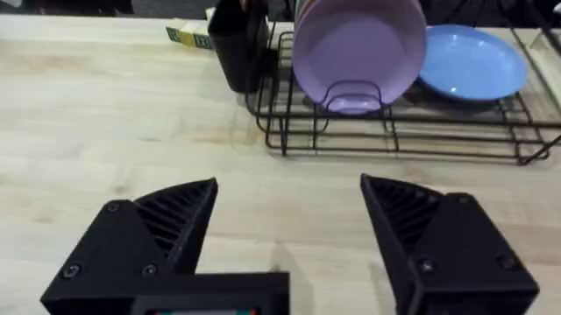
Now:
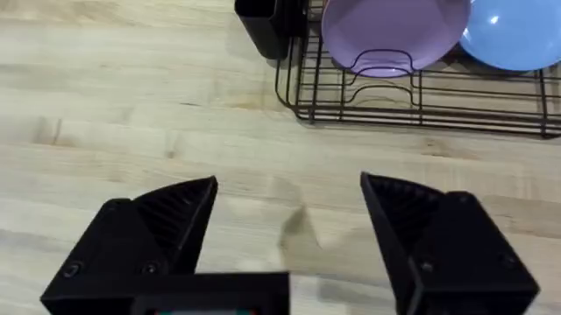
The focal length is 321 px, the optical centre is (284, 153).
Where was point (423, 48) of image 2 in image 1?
[390, 81]
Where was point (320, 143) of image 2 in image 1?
[293, 174]
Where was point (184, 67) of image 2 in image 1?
[150, 108]
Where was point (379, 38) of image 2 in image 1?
[347, 71]
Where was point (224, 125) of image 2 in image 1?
[187, 159]
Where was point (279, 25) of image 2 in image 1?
[250, 51]
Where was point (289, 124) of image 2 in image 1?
[260, 157]
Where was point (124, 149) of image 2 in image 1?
[64, 185]
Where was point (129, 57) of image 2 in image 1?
[92, 99]
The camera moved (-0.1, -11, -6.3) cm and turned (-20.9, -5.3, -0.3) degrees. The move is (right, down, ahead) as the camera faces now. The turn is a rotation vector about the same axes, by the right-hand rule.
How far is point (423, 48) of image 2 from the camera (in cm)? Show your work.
In image 1: (390, 81)
Lens distortion: small
Corrected for the turn = (390, 81) rotated by (20.9, 5.3, 0.3) degrees = (447, -65)
Shift in y = -65 - 48 = -113 px
Pixels from centre = -65 - 153 = -218 px
Depth = (focal length * move down - pixels from centre * move ahead) / shift = (321 * (-11) - (-218) * (-6.3)) / (-113) = (-3531 - 1373.4) / (-113) = -4904.4 / (-113) = 43.4 cm
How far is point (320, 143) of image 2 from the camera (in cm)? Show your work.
In image 1: (293, 174)
Lens distortion: small
Corrected for the turn = (293, 174) rotated by (20.9, 5.3, 0.3) degrees = (324, 54)
Shift in y = 54 - 143 = -89 px
Pixels from centre = 54 - 153 = -99 px
Depth = (focal length * move down - pixels from centre * move ahead) / shift = (321 * (-11) - (-99) * (-6.3)) / (-89) = (-3531 - 623.7) / (-89) = -4154.7 / (-89) = 46.7 cm
